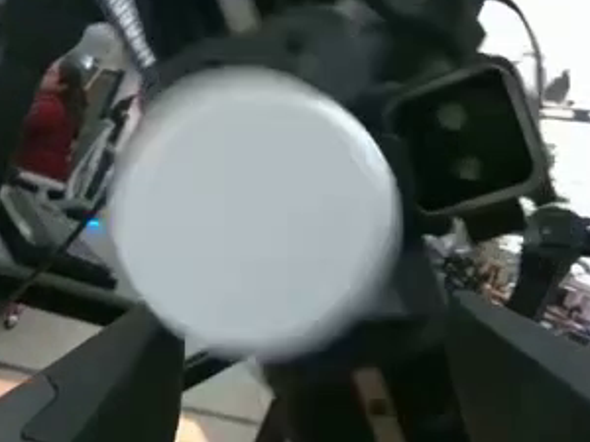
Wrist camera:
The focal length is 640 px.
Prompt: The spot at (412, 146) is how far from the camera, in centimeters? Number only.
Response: 22.3

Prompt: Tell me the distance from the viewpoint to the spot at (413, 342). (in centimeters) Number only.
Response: 19.3

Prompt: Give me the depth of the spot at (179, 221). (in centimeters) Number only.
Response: 8.3

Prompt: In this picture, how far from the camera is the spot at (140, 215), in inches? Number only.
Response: 3.3

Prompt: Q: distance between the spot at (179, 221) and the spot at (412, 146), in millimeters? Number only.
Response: 153

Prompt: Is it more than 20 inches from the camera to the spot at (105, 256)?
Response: yes

